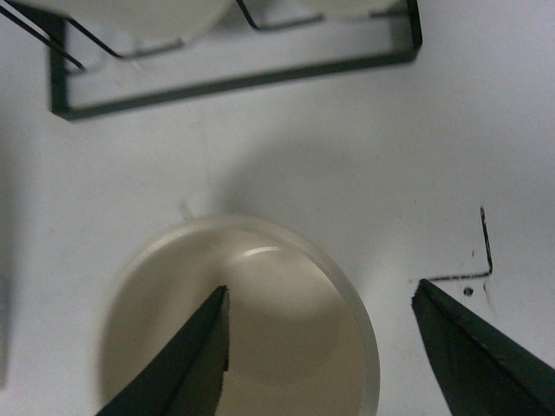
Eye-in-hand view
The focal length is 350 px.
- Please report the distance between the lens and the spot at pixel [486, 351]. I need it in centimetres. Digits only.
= 7
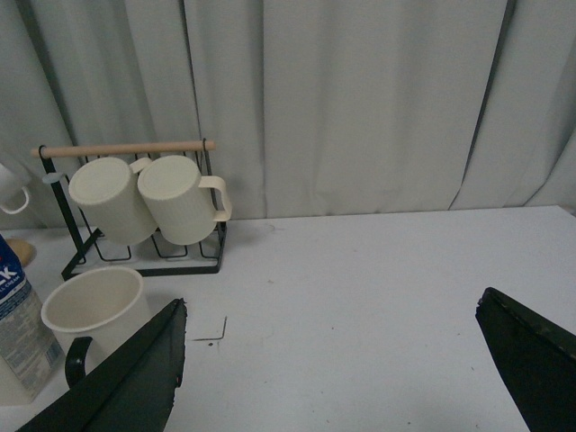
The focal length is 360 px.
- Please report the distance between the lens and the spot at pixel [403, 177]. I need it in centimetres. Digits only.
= 61
